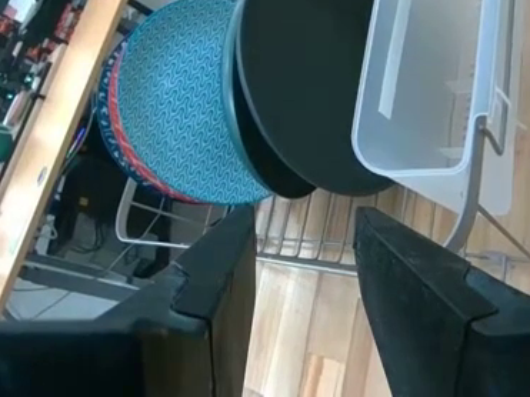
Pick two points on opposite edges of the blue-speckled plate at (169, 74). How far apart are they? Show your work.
Physical size ≈ 19.2 cm
Edge pixels: (167, 6), (203, 200)
Size in pixels = √((203 − 167)² + (200 − 6)²) = 197 px
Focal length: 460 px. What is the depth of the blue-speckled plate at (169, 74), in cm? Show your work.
Distance from the camera = focal length × physical size ÷ size in pixels = 460 × 19.2 ÷ 197 = 44.8 cm
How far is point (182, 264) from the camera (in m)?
0.074
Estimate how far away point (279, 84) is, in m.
0.312
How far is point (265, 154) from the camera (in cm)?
34.2
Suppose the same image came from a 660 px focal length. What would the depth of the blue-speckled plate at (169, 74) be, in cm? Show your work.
Distance from the camera = focal length × physical size ÷ size in pixels = 660 × 19.2 ÷ 197 = 64.3 cm
